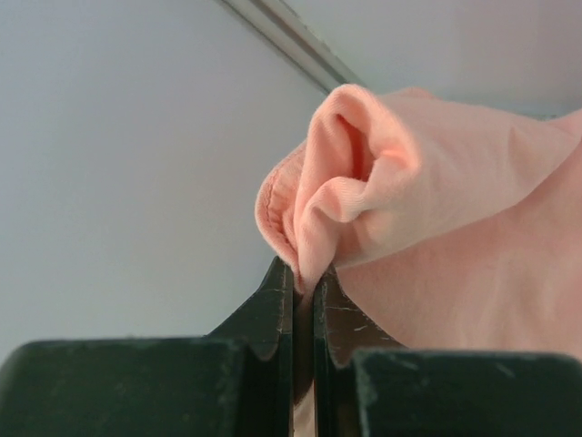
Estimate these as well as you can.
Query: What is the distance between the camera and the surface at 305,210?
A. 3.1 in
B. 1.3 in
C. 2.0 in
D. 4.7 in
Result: D
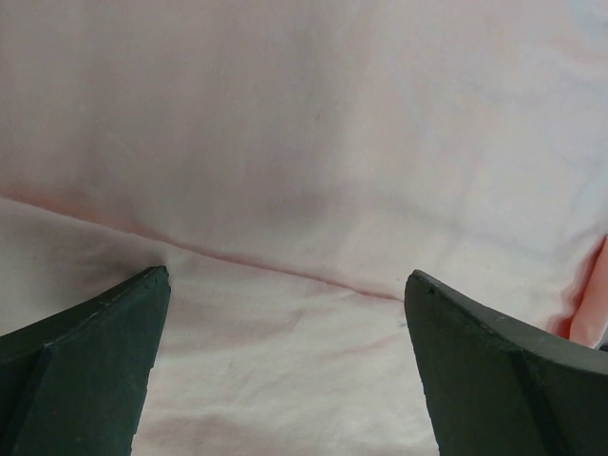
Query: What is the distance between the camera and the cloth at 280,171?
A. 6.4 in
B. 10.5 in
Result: A
